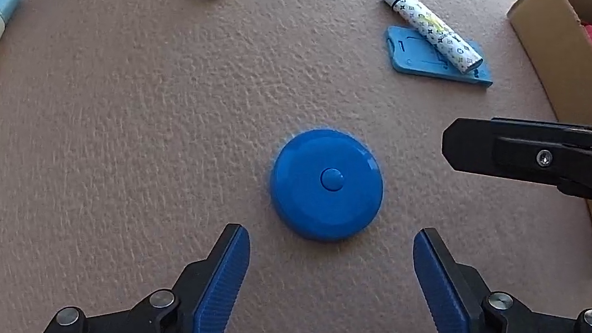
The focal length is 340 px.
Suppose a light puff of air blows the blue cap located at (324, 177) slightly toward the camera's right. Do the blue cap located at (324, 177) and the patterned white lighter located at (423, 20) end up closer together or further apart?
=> Closer together.
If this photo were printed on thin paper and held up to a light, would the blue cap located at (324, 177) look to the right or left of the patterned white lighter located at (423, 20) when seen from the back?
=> Right.
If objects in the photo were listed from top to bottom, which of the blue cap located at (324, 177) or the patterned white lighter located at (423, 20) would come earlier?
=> The patterned white lighter.
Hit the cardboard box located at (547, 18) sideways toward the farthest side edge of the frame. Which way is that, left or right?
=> Left.
